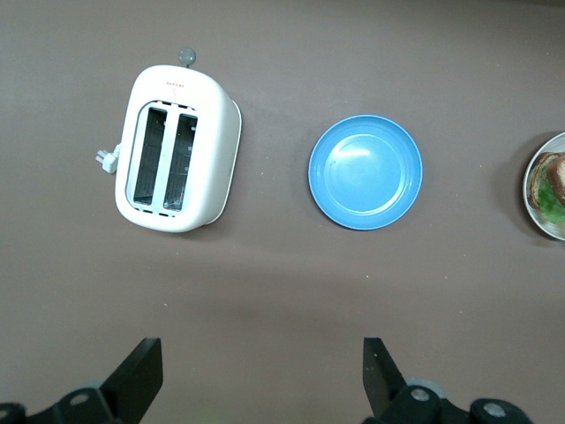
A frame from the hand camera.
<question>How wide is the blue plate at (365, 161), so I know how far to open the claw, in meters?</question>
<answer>0.196 meters</answer>
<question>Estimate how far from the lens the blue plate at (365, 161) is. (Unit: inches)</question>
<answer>23.7 inches</answer>
